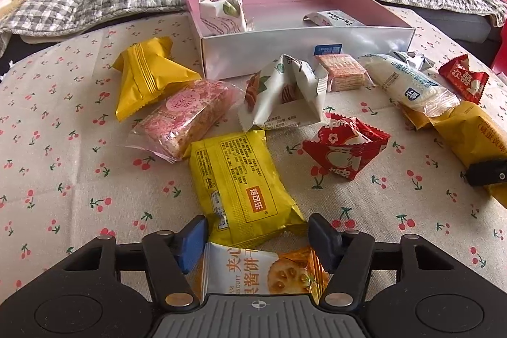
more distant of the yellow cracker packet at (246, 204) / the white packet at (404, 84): white packet
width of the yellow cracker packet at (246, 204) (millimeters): 49
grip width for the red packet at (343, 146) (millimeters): 41
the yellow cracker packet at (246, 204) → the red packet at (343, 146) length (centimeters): 6.7
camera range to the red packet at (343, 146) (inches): 6.3
